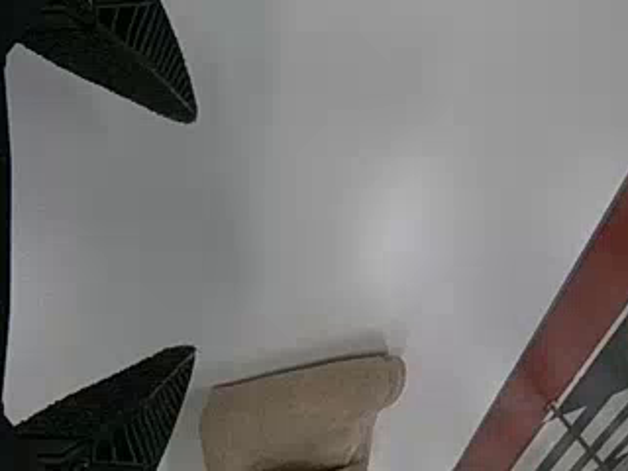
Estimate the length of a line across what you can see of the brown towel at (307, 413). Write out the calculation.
Real size ~ 15.8 cm
Opposite edges: (205, 413), (377, 413)
Size in the image = 377 - 205 = 172 px
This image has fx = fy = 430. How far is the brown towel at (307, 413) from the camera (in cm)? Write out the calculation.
Distance from the camera = focal length * real size / size in the image = 430 * 15.8 / 172 = 39.5 cm
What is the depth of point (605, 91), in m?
0.330
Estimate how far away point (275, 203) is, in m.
0.263
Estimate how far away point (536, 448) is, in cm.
383.9
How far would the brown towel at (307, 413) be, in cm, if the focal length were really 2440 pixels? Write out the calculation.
Distance from the camera = focal length * real size / size in the image = 2440 * 15.8 / 172 = 224.1 cm
